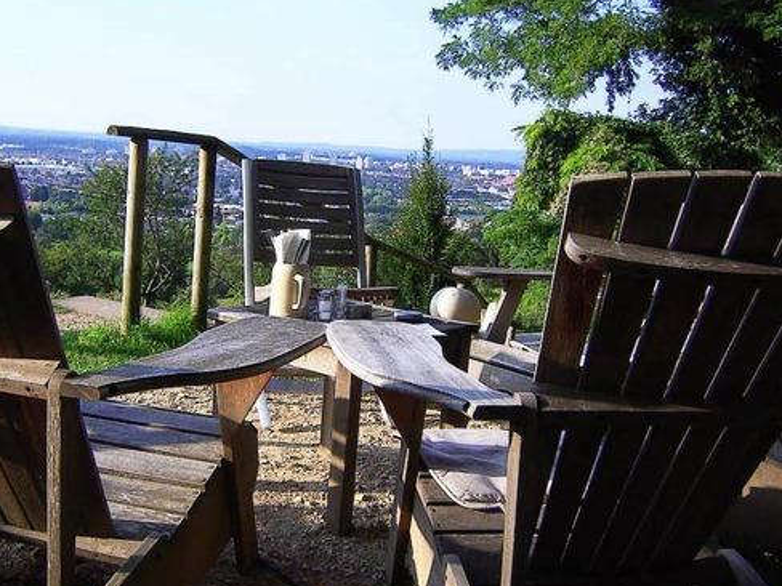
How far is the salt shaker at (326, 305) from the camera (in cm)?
268.0
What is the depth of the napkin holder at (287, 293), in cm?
254.7
